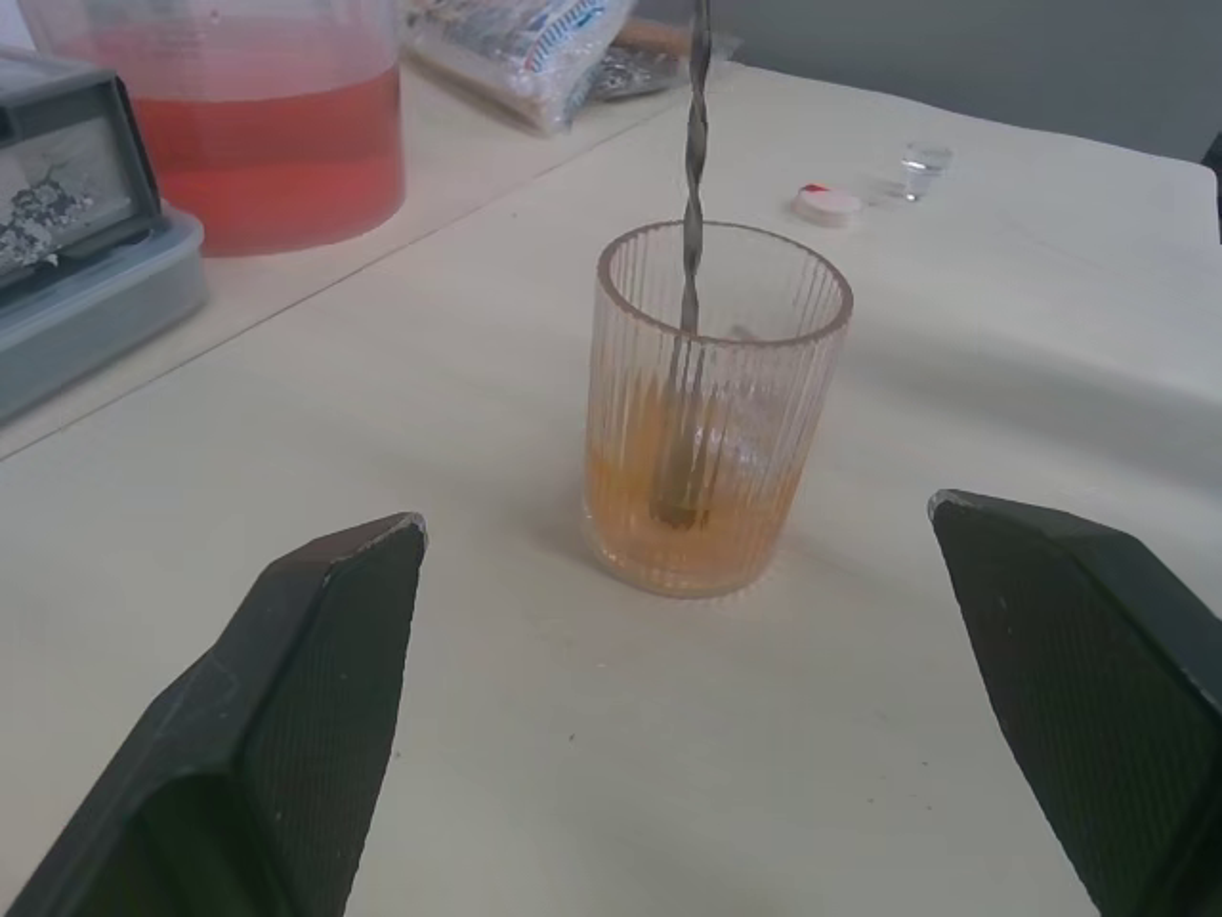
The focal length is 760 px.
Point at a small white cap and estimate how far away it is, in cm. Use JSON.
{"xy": [821, 205], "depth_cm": 44.7}
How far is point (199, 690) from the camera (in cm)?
6.0
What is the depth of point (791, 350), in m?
0.179
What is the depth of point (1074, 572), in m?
0.072
